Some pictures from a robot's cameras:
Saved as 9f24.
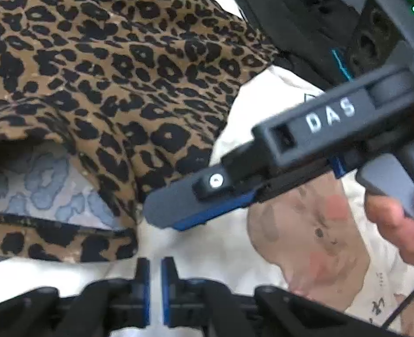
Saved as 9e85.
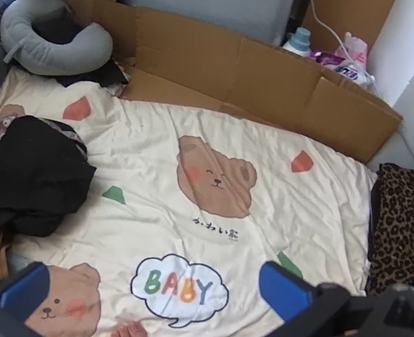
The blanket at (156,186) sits 67 cm from the camera.
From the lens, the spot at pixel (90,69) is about 78 cm away.
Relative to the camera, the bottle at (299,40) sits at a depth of 79 cm.
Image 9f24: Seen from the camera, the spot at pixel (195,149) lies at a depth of 25 cm.
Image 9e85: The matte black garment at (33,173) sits 55 cm from the camera.
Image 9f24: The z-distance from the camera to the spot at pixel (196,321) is 10 cm.
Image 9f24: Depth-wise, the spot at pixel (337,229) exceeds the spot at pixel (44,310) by 26 cm.
